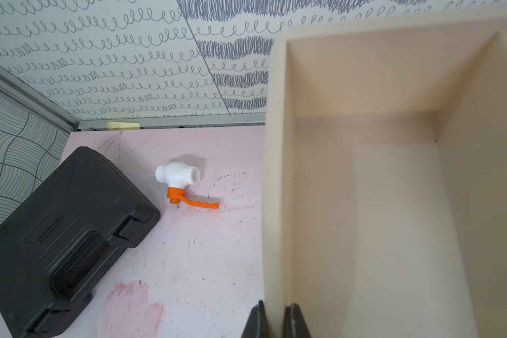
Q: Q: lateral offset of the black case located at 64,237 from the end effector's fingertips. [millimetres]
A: left: 317
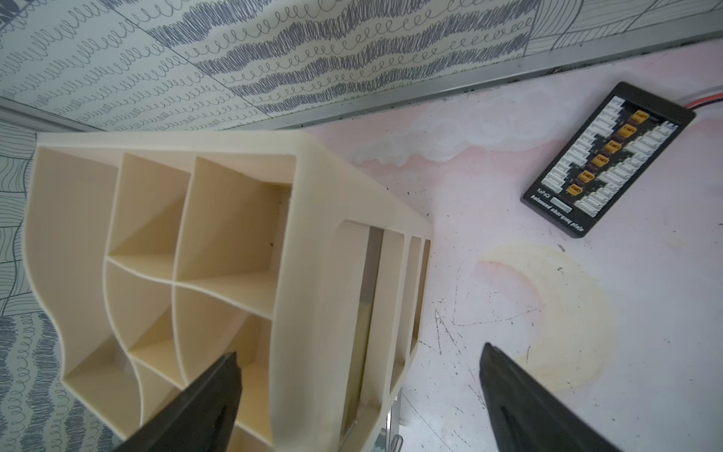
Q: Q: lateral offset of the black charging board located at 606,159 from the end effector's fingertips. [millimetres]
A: right: 249
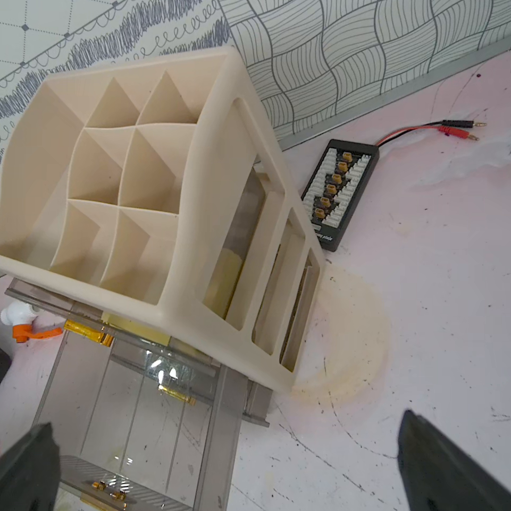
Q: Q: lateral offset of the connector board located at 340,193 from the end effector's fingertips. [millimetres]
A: right: 144
